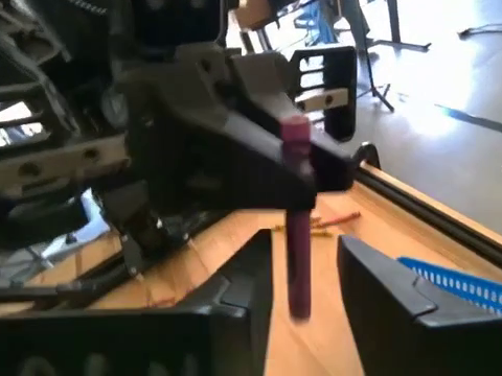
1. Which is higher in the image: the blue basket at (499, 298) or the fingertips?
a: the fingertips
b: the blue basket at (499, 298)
a
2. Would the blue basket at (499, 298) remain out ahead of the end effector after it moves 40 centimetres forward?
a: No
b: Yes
a
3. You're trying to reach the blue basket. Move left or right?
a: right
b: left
a
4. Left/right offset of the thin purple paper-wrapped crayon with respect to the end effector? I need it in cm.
0.6 centimetres to the left.
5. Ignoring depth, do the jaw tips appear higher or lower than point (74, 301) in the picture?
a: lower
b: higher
b
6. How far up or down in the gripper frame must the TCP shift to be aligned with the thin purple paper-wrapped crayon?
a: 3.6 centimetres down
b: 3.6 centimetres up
b
